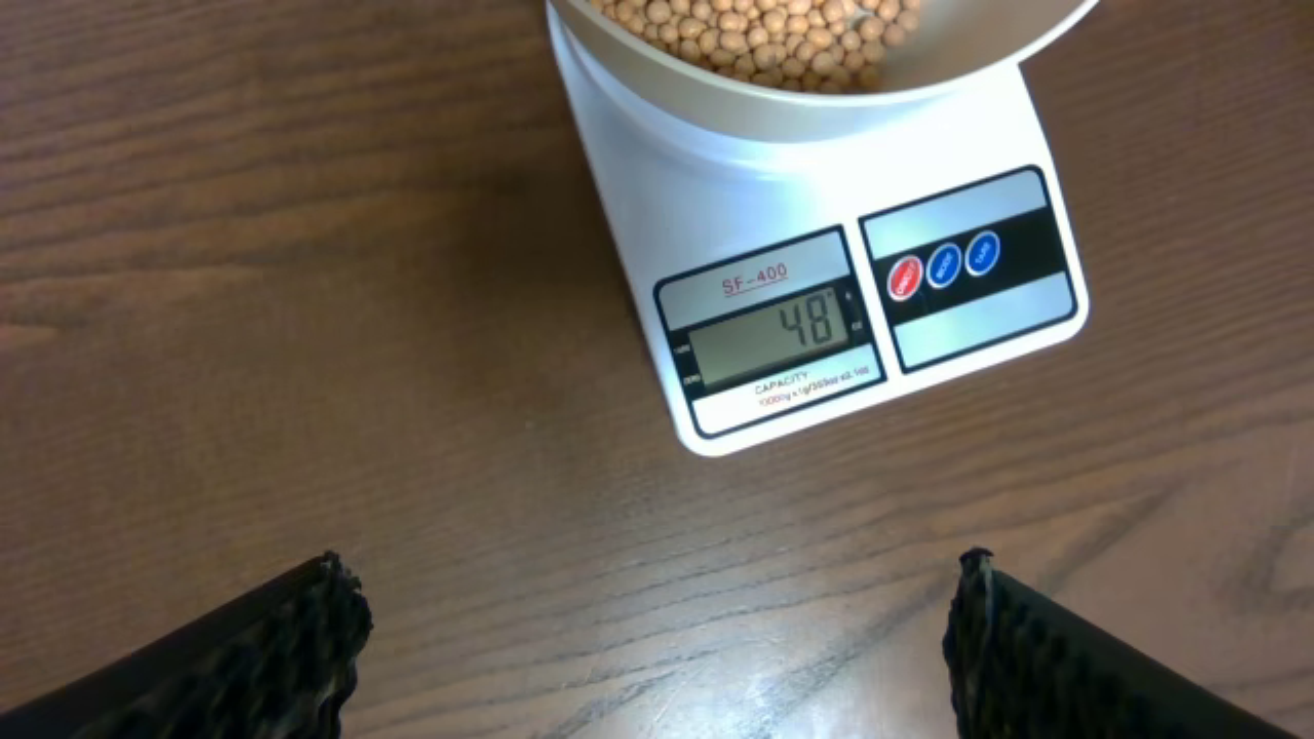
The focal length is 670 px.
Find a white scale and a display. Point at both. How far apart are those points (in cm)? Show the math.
White scale: pixel (855, 267), depth: about 22.4 cm
Display: pixel (791, 329), depth: about 22.3 cm
Offset across the image: about 3.0 cm
Depth offset = 22.4 - 22.3 = 0.1 cm
Distance = sqrt(offset across the image^2 + depth offset^2) = sqrt(3.0^2 + 0.1^2) = 3.0 cm
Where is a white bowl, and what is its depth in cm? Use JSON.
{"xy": [709, 103], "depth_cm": 15.7}
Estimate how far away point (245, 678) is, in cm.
7.6
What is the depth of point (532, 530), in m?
0.233
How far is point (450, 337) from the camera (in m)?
0.236
